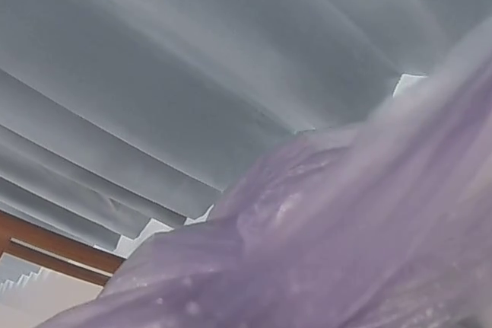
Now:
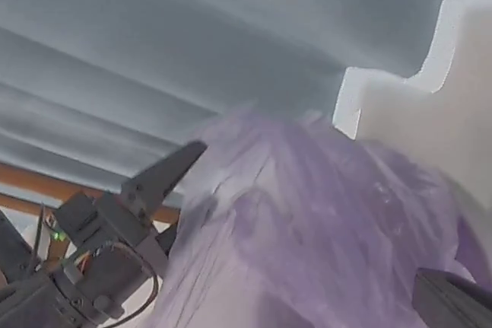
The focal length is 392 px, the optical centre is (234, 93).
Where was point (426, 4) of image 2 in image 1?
[381, 85]
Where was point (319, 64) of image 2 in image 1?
[269, 127]
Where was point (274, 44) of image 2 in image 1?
[226, 100]
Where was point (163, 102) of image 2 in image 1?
[107, 140]
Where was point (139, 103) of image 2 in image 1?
[83, 138]
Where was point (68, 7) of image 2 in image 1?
[25, 33]
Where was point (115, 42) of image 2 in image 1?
[67, 75]
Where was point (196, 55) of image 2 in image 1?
[147, 101]
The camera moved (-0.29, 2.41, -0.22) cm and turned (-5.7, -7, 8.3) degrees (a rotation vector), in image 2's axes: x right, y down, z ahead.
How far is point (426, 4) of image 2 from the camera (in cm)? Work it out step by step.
Match in image 1: (381, 85)
Lens distortion: too large to triangulate
Estimated depth: about 49.2 cm
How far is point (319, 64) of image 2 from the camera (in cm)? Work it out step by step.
Match in image 1: (269, 127)
Lens distortion: small
Without the rotation = (269, 127) rotated by (5.7, 7, -8.3) degrees = (320, 79)
Parallax in y = 79 - 64 = 15 px
Pixels from centre = 79 - 93 = -14 px
Depth = (focal length * move down - pixels from centre * move ahead) / parallax = (392 * 2.41 - (-14) * (-0.22)) / 15 = (944.72 - 3.08) / 15 = 941.64 / 15 = 62.8 cm
